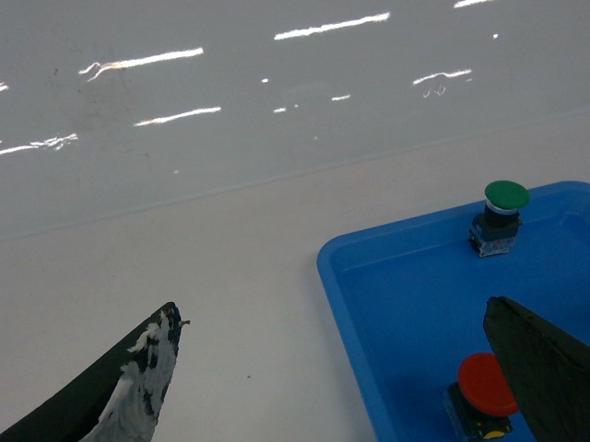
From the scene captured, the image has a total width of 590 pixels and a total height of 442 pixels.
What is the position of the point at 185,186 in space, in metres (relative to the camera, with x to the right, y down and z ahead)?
(-0.166, -0.062, 0.519)

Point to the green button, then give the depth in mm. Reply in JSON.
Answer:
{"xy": [506, 195], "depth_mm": 337}

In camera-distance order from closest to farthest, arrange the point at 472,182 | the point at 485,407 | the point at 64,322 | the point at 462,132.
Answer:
the point at 485,407 → the point at 64,322 → the point at 472,182 → the point at 462,132

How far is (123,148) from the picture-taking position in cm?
48.5

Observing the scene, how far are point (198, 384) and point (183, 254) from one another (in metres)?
0.17

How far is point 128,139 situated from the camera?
1.581ft

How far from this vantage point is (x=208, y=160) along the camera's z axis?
511 millimetres

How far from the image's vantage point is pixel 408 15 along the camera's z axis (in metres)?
0.49

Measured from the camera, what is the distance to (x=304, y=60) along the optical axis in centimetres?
48.5

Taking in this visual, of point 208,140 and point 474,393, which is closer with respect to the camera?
point 474,393

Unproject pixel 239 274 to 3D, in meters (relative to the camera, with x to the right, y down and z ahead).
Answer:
(-0.071, 0.048, 0.405)

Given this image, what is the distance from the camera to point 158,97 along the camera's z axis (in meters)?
0.47

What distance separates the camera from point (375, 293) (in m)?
0.36

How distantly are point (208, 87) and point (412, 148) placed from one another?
29.8 centimetres

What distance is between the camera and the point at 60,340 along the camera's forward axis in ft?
1.22

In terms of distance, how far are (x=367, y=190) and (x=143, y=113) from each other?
0.30 meters

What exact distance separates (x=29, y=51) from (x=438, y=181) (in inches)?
20.20

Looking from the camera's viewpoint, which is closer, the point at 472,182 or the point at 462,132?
the point at 472,182
